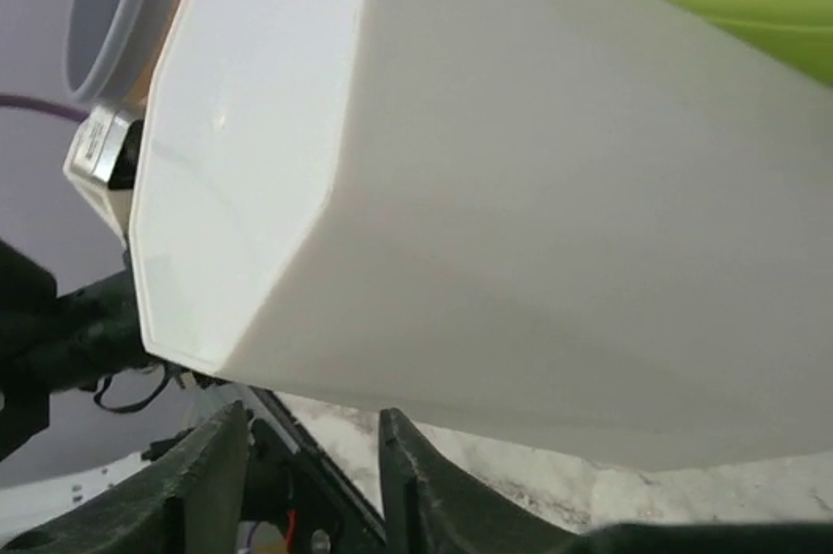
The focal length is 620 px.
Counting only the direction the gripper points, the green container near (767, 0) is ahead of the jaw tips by 8 inches.
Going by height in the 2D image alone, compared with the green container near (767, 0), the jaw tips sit lower.
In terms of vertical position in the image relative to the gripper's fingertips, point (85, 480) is further down.
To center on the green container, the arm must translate right.
